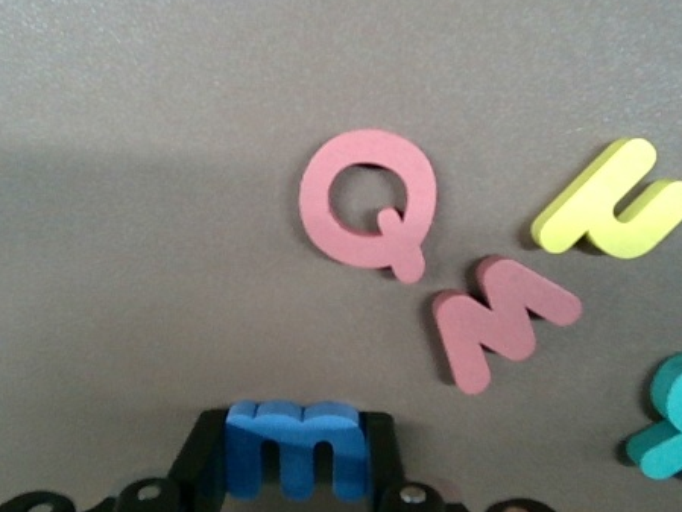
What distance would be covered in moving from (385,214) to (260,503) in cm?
8.6

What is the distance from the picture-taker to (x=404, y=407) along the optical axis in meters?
0.15

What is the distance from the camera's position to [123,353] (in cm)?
15.3

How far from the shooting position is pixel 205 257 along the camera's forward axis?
148mm

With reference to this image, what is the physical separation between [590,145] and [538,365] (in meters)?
0.06

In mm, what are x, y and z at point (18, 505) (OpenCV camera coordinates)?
(-60, 47, 109)

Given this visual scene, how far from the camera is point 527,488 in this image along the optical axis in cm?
16.0

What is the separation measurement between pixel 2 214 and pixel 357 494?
0.373ft

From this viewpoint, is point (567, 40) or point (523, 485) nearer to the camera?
point (567, 40)

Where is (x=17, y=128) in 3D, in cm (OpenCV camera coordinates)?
(-7.9, -3.1, 14.2)

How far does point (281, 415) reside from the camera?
0.479 feet

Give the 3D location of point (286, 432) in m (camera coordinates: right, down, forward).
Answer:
(-0.014, 0.043, 0.146)

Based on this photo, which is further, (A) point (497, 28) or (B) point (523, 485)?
(B) point (523, 485)

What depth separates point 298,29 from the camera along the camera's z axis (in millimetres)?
137

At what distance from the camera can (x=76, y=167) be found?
0.471 feet

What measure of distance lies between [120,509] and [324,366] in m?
0.06

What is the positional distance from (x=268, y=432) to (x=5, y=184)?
0.295 feet

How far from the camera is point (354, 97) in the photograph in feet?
0.46

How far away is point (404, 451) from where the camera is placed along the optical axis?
158mm

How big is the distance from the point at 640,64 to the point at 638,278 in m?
0.05
